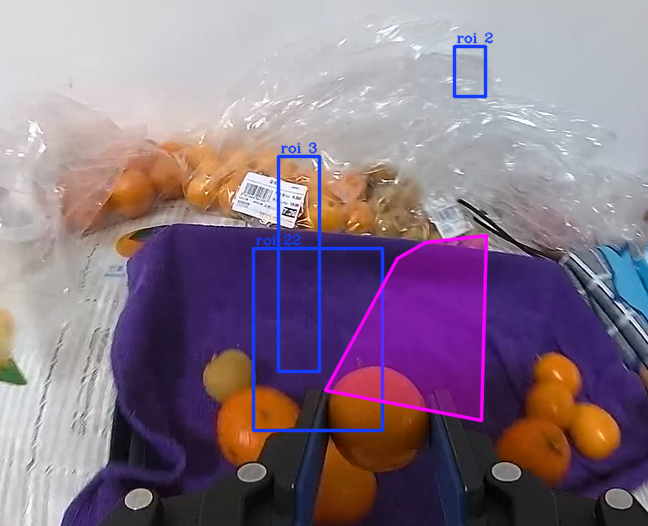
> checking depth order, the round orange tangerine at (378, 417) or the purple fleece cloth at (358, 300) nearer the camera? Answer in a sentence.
The round orange tangerine at (378, 417) and the purple fleece cloth at (358, 300) differ in depth, and the closer of them is the round orange tangerine.
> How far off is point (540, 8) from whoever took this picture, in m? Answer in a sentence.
Point (540, 8) lies at roughly 0.305 metres from the camera.
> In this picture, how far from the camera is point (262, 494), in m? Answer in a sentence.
In camera coordinates, point (262, 494) has a depth of 0.070 metres.
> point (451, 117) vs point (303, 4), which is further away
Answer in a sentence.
Depth comparison of point (451, 117) and point (303, 4): the farther is point (451, 117).
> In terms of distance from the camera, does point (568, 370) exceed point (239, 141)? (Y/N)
N
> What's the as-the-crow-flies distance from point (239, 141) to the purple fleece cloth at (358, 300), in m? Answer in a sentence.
The Euclidean distance from point (239, 141) to the purple fleece cloth at (358, 300) measures 0.181 metres.
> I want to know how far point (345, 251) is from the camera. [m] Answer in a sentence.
The estimated depth of point (345, 251) from the camera is 0.266 metres.
